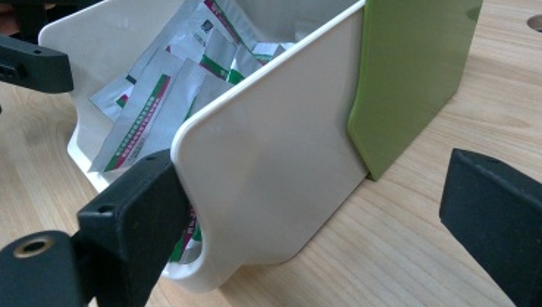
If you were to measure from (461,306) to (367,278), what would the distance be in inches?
1.67

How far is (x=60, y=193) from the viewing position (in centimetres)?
24.2

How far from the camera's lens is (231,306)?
0.529 ft

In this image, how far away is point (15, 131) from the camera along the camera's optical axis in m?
0.317

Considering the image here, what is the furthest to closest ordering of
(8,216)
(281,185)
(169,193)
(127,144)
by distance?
1. (8,216)
2. (127,144)
3. (281,185)
4. (169,193)

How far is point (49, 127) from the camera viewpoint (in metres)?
0.312

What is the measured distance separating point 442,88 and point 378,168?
8.1 centimetres

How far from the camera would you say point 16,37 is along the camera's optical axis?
0.232 m

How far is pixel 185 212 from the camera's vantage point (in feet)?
0.282

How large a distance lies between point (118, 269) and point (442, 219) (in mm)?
89

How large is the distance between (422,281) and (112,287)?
0.466 ft

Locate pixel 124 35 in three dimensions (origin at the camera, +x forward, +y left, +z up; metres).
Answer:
(0.184, 0.083, 0.067)

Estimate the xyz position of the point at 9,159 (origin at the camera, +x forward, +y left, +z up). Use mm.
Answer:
(285, 228, -5)

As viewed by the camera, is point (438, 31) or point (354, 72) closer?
point (354, 72)

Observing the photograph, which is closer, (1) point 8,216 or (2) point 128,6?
(2) point 128,6

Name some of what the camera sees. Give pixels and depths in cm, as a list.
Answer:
- drawer [273,157]: 10.1 cm
- desk [426,254]: 16.1 cm

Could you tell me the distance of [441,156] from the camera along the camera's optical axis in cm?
20.5

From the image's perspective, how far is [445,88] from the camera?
0.719ft
